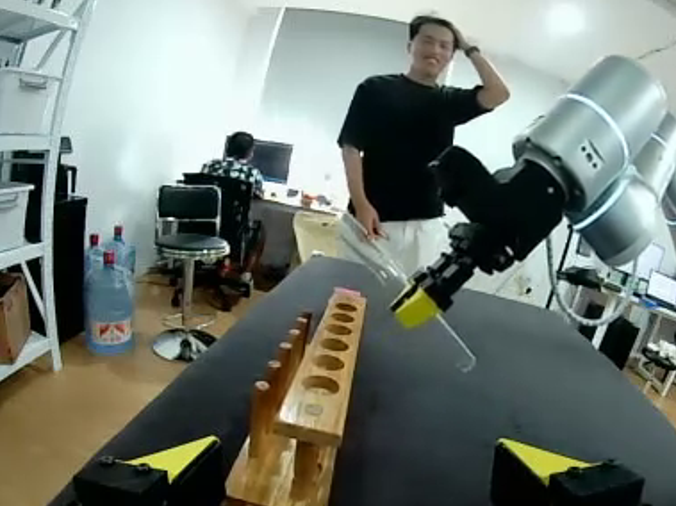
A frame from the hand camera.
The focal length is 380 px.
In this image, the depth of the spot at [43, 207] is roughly 1.1 meters.
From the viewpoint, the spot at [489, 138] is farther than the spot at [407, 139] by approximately 1.5 meters.
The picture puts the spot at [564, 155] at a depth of 0.3 meters.
